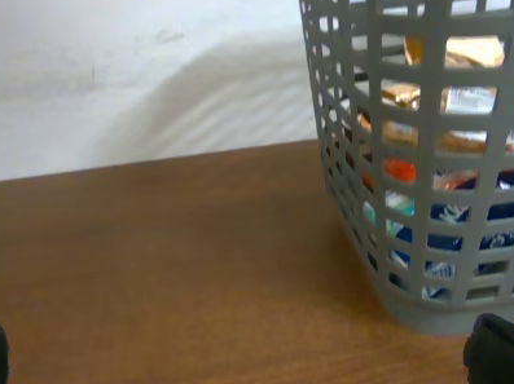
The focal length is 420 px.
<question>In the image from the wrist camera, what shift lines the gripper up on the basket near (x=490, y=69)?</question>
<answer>Lining up the fingers on the basket means moving them 10.1 cm right and 4.1 cm up.</answer>
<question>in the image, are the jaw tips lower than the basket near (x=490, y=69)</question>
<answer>Yes.</answer>
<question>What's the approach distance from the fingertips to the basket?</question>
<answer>The fingertips would draw level with the basket after a forward move of 11.4 cm.</answer>
